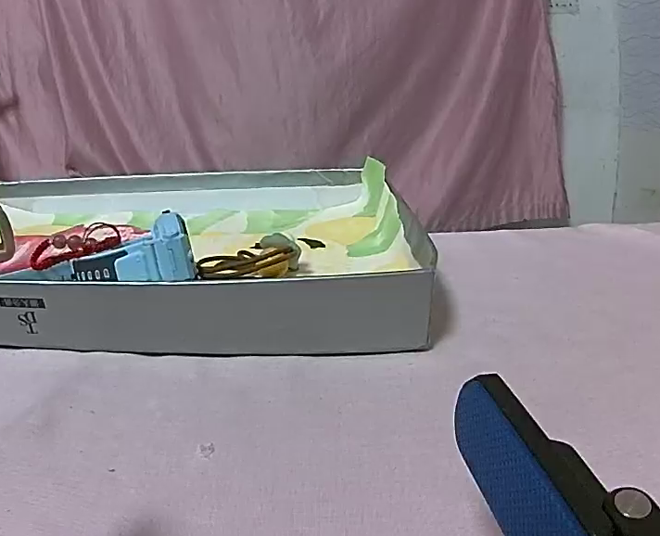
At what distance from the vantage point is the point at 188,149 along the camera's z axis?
4.592 ft

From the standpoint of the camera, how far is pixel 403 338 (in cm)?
24.3

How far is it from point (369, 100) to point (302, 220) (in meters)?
0.98

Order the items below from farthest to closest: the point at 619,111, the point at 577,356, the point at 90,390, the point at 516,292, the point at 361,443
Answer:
the point at 619,111 > the point at 516,292 > the point at 577,356 > the point at 90,390 > the point at 361,443

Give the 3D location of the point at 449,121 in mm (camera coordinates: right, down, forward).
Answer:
(303, -351, 1361)

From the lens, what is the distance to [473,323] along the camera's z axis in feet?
0.89

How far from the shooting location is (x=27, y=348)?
0.779ft

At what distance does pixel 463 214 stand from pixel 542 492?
1.40 m

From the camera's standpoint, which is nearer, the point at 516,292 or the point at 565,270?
the point at 516,292

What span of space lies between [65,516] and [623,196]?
1.58 m

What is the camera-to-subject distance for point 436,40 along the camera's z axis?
1.29 meters

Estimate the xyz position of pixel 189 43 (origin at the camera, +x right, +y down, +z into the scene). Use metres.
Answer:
(-0.332, -0.551, 1.290)

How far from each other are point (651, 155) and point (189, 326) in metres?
1.39

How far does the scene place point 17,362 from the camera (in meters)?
0.23

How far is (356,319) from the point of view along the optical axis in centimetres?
23.7

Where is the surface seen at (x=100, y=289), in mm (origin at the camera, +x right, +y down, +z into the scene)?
(-95, 10, 223)

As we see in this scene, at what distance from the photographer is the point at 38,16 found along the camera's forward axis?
124.8 cm

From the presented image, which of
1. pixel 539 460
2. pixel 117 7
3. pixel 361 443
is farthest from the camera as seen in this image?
pixel 117 7

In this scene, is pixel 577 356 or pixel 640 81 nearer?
pixel 577 356

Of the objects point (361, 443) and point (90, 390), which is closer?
point (361, 443)

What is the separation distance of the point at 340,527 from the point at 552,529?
8.7 centimetres

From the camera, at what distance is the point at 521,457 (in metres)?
0.09

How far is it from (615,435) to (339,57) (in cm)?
124.7
